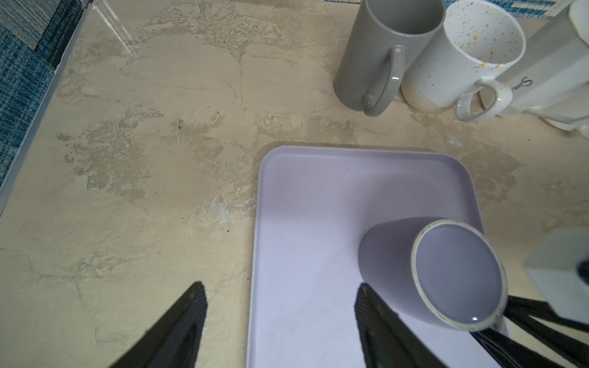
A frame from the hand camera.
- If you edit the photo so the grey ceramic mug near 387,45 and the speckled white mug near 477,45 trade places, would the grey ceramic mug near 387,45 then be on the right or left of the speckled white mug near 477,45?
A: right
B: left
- A
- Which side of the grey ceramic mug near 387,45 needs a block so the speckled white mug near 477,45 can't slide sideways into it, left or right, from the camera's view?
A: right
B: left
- A
